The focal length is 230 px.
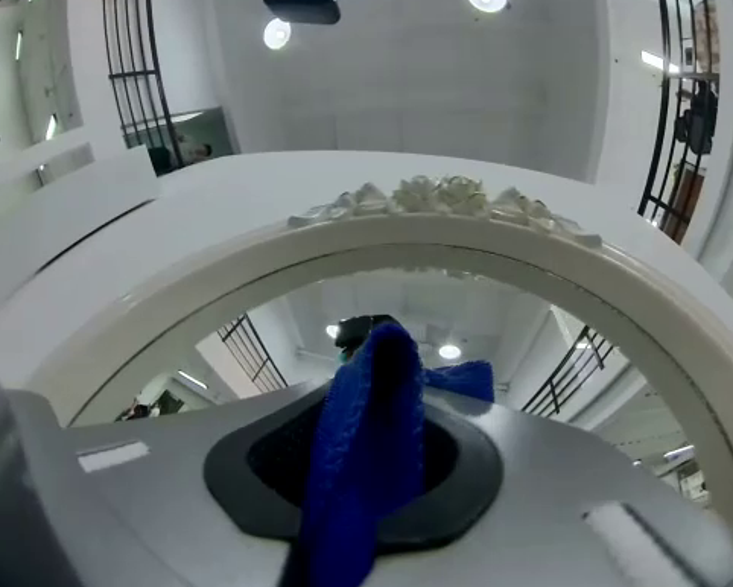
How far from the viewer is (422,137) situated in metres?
3.08

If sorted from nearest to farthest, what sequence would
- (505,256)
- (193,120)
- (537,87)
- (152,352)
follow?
(152,352) < (505,256) < (537,87) < (193,120)

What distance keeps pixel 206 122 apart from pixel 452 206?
494.3cm

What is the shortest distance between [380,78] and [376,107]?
456 millimetres

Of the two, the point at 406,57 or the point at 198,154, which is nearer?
the point at 406,57

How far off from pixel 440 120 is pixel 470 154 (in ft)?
2.35

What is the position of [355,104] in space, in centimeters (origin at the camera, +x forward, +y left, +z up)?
(292.9, 16.3, 299.0)

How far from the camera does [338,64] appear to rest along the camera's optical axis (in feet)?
8.27

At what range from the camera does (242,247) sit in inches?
7.73

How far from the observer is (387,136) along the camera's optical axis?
3191mm

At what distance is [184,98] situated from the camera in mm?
2464

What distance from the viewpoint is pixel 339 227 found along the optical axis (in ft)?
0.73

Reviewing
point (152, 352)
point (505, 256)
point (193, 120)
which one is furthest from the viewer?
point (193, 120)

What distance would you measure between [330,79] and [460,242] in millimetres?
4187

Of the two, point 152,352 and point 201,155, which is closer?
point 152,352

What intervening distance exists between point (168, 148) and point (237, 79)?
186.2 cm

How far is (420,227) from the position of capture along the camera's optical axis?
225mm

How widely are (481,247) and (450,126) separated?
3.82m

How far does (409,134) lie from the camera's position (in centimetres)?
309.3

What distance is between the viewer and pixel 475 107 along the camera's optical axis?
2.57 m

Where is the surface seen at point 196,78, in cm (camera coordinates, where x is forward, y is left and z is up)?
(246.2, 307.8, 377.7)

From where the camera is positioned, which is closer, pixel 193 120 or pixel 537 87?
pixel 537 87

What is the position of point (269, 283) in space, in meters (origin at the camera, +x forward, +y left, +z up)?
(0.218, 0.096, 0.008)
